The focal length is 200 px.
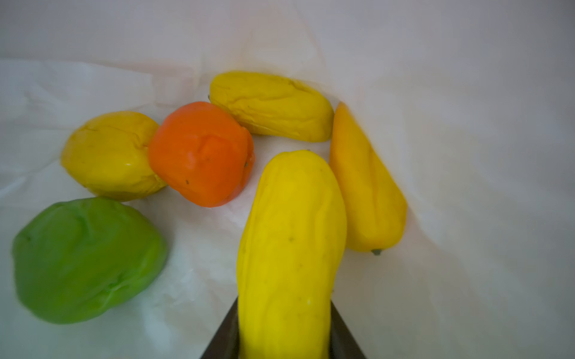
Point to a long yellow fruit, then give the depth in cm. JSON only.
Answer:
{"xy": [292, 233], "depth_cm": 7.8}

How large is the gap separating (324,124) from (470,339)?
0.156m

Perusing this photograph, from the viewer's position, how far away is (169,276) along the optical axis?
0.150 meters

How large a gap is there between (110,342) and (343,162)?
0.637 feet

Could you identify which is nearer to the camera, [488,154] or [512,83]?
[488,154]

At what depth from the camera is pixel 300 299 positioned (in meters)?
0.069

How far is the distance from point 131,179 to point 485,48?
0.317m

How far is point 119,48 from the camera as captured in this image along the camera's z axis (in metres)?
0.308

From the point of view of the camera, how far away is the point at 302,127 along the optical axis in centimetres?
16.2

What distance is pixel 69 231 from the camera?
119 millimetres

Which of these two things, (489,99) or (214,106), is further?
(489,99)

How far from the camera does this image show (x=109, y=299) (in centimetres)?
12.7

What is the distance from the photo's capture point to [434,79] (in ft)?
0.633

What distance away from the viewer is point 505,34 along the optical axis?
6.87 inches

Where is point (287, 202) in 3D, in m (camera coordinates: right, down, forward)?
(0.002, 0.005, 0.083)

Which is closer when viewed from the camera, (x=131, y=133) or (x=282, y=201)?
(x=282, y=201)

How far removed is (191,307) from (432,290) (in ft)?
0.522

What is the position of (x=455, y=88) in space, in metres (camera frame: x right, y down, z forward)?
(0.163, -0.090, 0.189)
